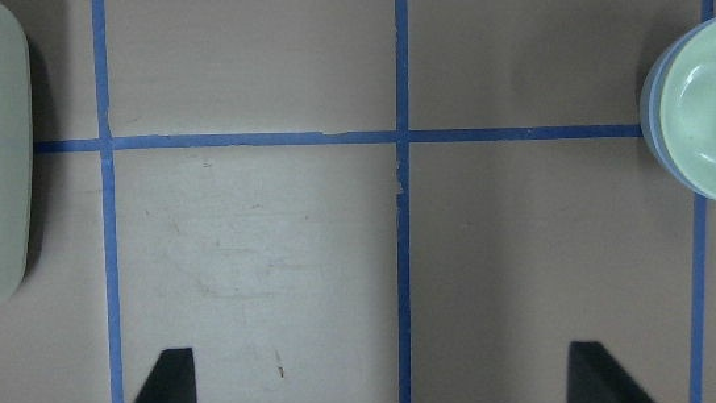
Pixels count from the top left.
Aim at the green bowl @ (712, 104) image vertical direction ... up
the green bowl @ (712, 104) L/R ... right
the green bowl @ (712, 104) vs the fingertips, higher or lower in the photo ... higher
